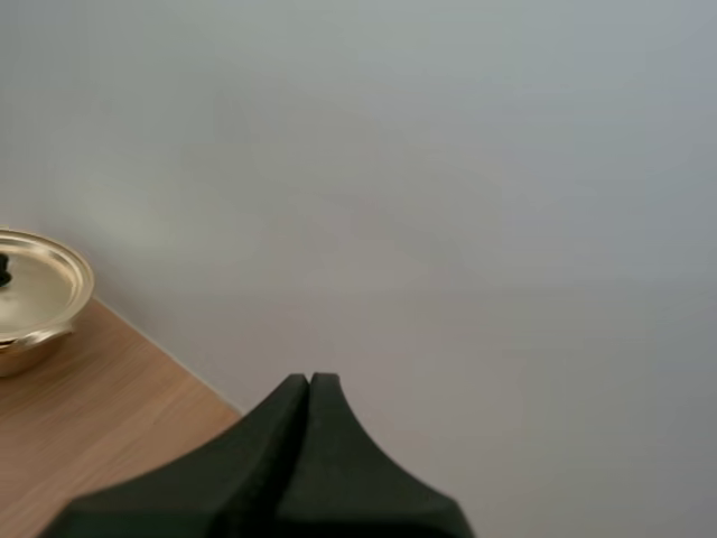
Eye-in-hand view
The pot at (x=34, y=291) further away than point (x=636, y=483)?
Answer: Yes
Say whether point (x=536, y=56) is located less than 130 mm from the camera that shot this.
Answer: No
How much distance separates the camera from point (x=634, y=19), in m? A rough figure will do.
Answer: 0.25 m
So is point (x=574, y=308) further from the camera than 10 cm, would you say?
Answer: Yes
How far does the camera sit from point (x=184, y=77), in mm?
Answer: 384 mm
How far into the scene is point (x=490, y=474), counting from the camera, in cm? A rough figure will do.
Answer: 40 cm
